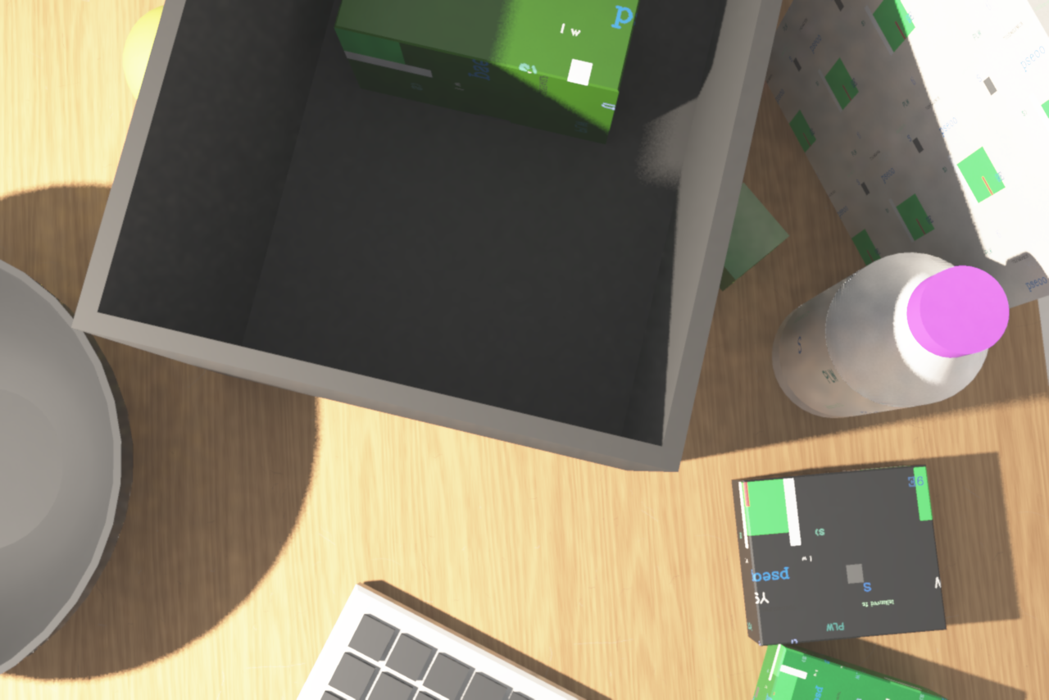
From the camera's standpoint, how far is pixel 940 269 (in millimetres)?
389

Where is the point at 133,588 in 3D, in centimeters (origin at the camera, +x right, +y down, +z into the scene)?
(-18.4, 11.2, 50.0)

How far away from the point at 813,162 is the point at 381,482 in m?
0.260

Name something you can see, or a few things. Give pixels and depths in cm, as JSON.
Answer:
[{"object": "bottle", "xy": [889, 337], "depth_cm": 38.3}]

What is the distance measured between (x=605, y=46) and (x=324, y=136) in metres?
0.152

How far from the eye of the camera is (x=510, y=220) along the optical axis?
0.516 meters

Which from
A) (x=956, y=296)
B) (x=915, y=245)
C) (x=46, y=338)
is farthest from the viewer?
(x=46, y=338)

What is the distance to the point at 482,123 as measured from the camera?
1.711ft

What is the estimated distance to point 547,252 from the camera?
51.5 centimetres

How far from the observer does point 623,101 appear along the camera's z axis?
1.715 ft

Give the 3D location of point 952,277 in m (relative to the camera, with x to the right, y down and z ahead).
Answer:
(0.145, -0.024, 0.359)

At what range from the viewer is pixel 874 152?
1.476 feet

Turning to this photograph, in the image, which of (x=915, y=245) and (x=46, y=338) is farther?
(x=46, y=338)

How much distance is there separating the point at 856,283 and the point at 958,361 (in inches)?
1.89

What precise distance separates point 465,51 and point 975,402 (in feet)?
0.954

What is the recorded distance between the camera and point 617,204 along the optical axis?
0.517m

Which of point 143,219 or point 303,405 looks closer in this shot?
point 143,219

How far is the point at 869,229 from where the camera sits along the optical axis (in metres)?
0.491
